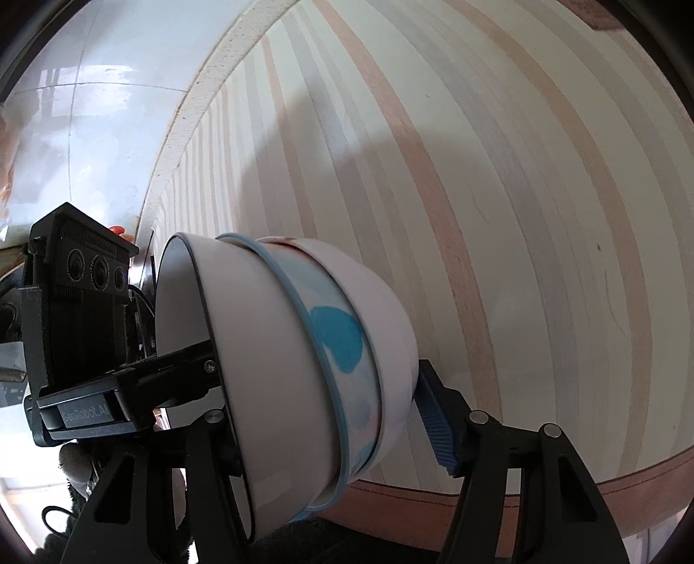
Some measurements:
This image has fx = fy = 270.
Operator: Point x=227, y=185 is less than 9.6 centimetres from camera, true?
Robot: No.
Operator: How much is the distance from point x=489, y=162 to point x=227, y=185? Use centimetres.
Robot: 21.6 centimetres.
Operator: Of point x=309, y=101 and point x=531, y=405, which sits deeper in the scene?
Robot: Point x=309, y=101.
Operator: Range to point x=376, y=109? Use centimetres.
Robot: 11.0 centimetres.
